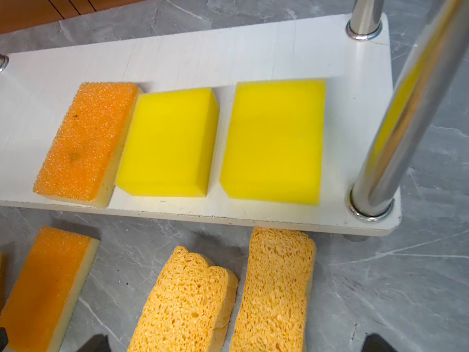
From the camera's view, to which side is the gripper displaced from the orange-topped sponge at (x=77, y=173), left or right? right
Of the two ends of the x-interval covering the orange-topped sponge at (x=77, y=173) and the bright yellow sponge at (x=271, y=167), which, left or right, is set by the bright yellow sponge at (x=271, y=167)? right
